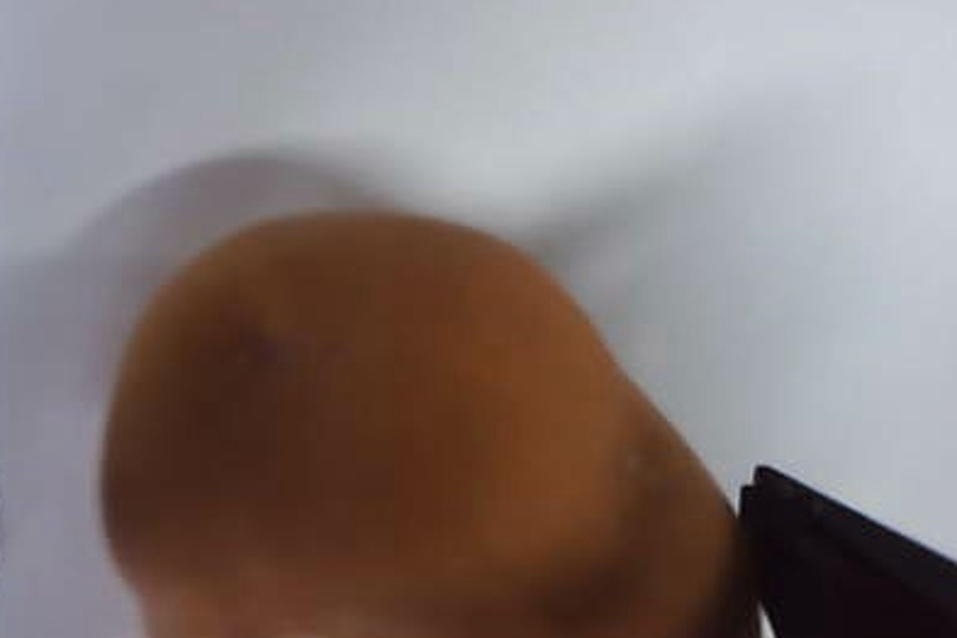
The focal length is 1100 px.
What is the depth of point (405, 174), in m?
0.162
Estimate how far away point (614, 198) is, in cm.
17.0
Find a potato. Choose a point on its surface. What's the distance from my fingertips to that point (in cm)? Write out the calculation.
Where the fingertips would meet: at (373, 510), depth ~ 13.3 cm
Potato: at (417, 541), depth ~ 10.1 cm
Ahead = object depth - fingertip depth = 10.1 - 13.3 = -3.2 cm
Right of the fingertips ~ 0.4 cm
Down from the fingertips ~ -0.4 cm
Distance = sqrt(ahead**2 + right**2 + down**2) = sqrt((-3.2)**2 + 0.4**2 + (-0.4)**2) = 3.2 cm
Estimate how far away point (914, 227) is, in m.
0.181
